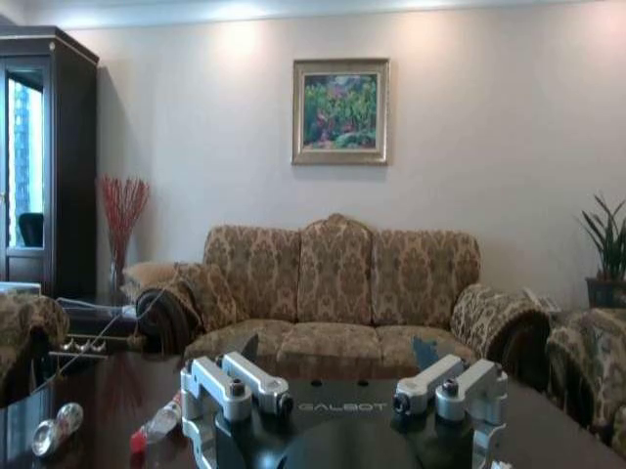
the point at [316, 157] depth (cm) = 273
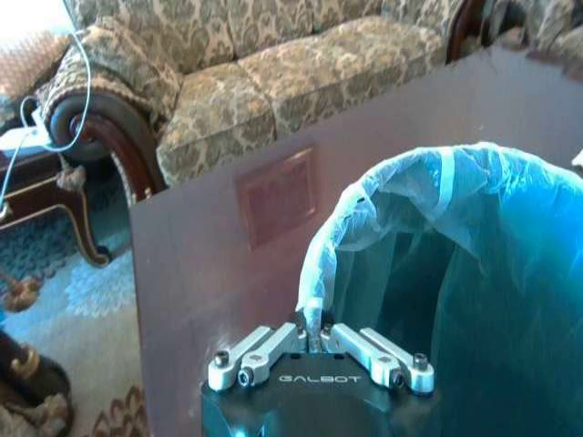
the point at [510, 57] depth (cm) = 129
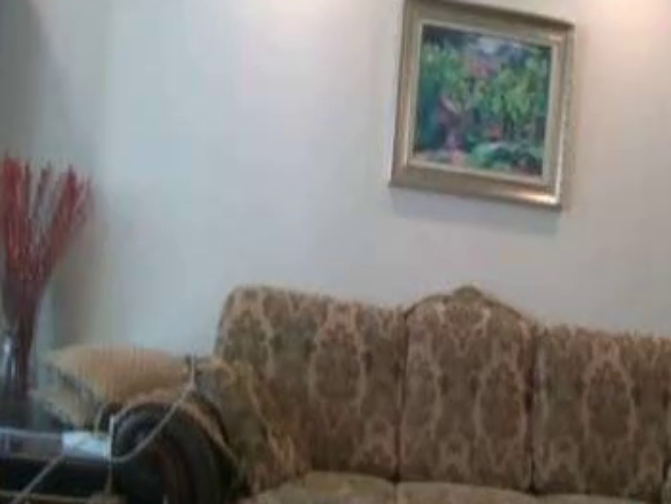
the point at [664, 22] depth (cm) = 284
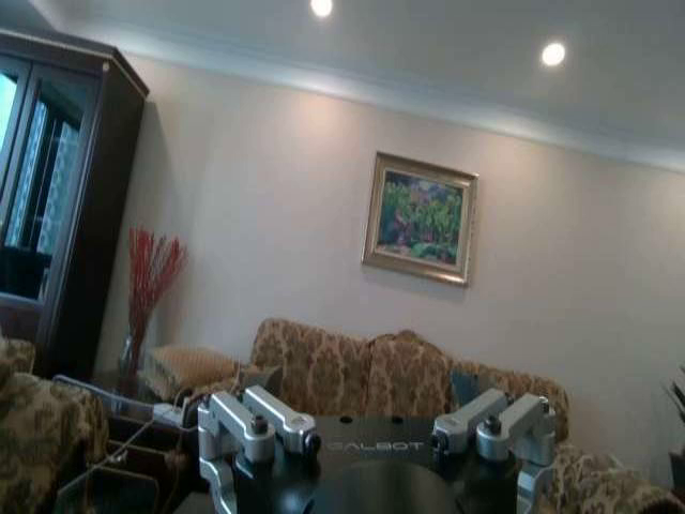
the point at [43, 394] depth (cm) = 112
